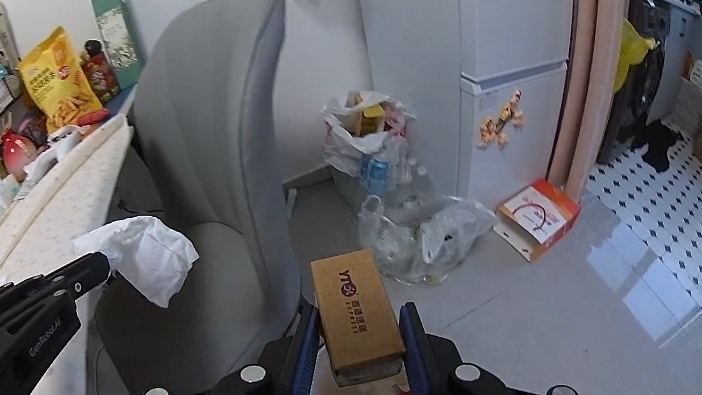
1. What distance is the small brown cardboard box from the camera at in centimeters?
Around 11.3 cm
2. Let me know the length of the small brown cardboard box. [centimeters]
Around 5.1 cm
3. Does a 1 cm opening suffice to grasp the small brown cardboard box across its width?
No
